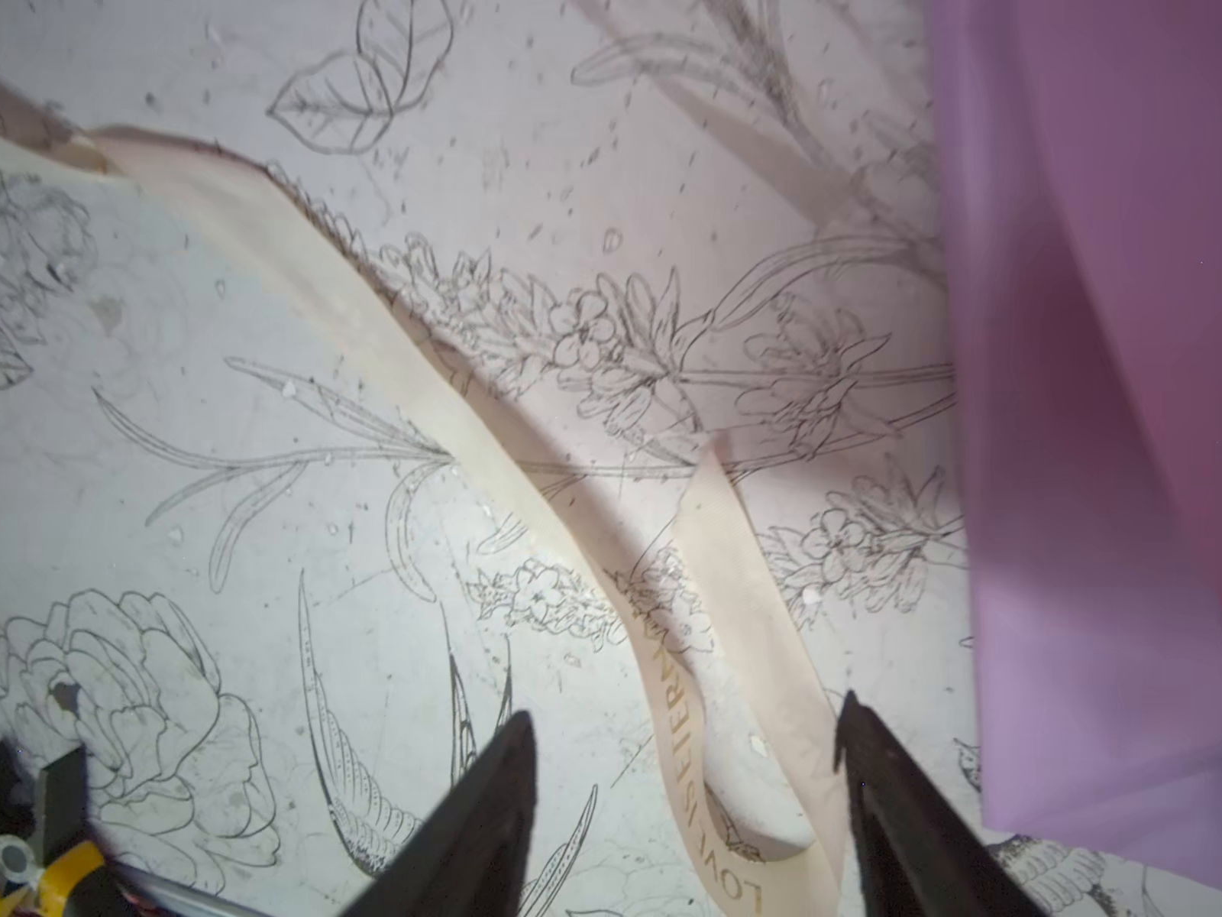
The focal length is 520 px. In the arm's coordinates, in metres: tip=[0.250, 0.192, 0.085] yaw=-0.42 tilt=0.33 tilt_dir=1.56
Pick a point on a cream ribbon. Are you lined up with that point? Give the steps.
Cream ribbon: pixel (215, 189)
Spot straight below the gripper: (713, 571)
Offset right in the image ≈ -0.159 m
Offset up in the image ≈ 0.114 m
Image right, in the arm's axes = (cos(yaw), sin(yaw)) = (cos(-0.42), sin(-0.42)) = (0.913, -0.408)
Image up, in the arm's axes = (-sin(yaw), cos(yaw)) = (0.408, 0.913)
Move = offset right × image right + offset up × image up = -0.159 × (0.913, -0.408) + 0.114 × (0.408, 0.913) = (-0.099, 0.169) m
Target = tip + move = (0.250, 0.192) + (-0.099, 0.169) = (0.151, 0.361) m
Distance to move = √((-0.099)² + 0.169²) = 0.196 m
Lined up (within 0.02 m)? 0.196 ≥ 0.02, so no
